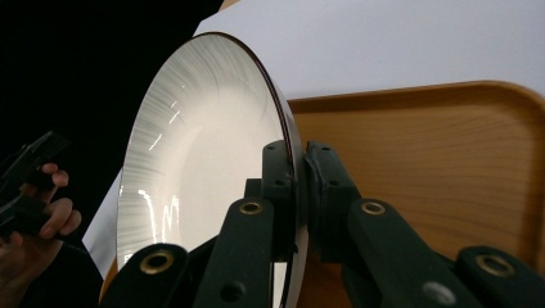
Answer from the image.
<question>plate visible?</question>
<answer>yes</answer>
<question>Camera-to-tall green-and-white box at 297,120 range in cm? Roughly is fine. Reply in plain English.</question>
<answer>This photo doesn't show any tall green-and-white box.</answer>
